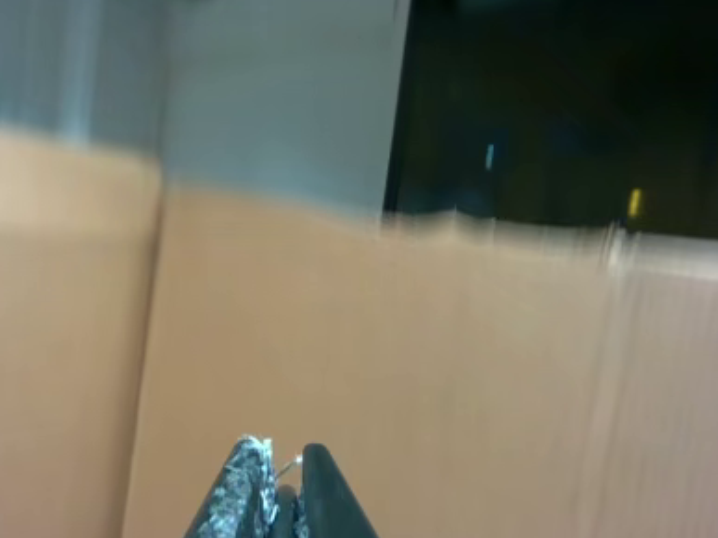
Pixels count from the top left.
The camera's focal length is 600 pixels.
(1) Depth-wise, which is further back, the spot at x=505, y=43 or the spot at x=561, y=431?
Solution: spot at x=505, y=43
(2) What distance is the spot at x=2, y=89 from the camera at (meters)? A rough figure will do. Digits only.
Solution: 3.4
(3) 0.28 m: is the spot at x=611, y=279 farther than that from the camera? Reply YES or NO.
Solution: YES
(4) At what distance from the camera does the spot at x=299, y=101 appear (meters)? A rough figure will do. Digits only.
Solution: 3.2
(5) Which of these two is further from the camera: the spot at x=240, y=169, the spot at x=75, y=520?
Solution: spot at x=240, y=169
